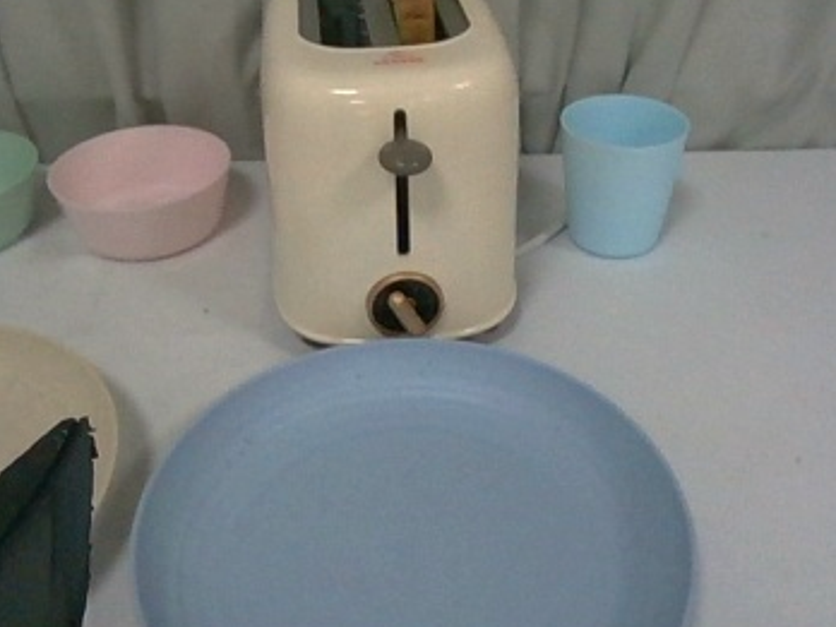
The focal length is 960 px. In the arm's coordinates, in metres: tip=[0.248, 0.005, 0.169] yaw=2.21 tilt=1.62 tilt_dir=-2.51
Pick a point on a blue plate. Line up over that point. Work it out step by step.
Blue plate: at (416, 553)
Spot straight below the gripper: below the picture
Offset right in the picture ≈ 0.005 m
Offset up in the picture ≈ 0.207 m
Picture right, in the arm's axes = (cos(yaw), sin(yaw)) = (cos(2.21), sin(2.21)) = (-0.597, 0.803)
Picture up, in the arm's axes = (-sin(yaw), cos(yaw)) = (-0.803, -0.597)
Move = offset right × picture right + offset up × picture up = 0.005 × (-0.597, 0.803) + 0.207 × (-0.803, -0.597) = (-0.169, -0.120) m
Goal = tip + move = (0.248, 0.005) + (-0.169, -0.120) = (0.079, -0.115) m
Length of the move = √((-0.169)² + (-0.120)²) = 0.207 m
Lined up before moving (within 0.02 m)? 0.207 ≥ 0.02, so no
